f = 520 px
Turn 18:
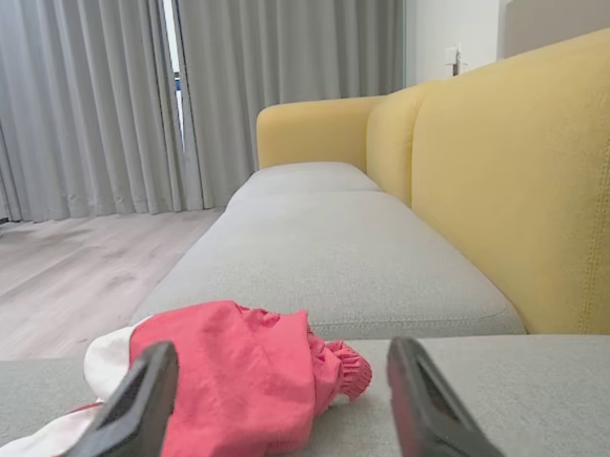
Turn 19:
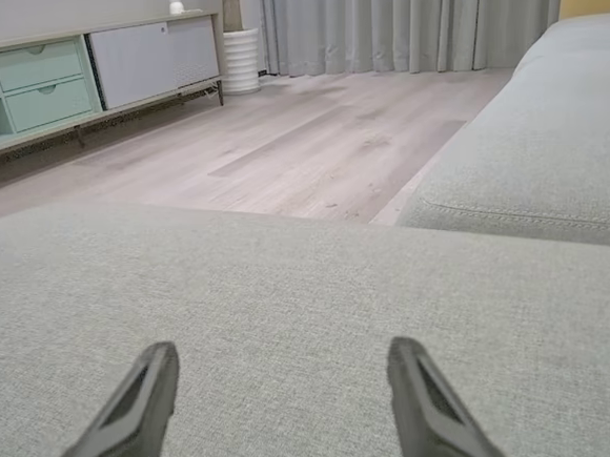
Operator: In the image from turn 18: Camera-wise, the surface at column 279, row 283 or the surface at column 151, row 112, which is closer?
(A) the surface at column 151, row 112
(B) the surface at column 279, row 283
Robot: B
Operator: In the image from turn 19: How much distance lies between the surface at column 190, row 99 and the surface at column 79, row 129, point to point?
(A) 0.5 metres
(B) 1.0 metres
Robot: B
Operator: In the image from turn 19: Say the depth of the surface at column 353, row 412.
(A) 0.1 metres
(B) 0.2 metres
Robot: B
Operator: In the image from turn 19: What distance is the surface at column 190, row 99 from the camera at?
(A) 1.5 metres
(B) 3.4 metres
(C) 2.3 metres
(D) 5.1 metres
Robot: B
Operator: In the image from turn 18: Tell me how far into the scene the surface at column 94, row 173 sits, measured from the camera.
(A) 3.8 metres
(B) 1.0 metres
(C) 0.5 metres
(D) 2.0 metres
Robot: A
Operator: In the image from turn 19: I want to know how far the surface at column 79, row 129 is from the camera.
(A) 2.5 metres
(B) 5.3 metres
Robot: A
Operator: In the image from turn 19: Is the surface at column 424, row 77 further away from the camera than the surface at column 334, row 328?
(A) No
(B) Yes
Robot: B
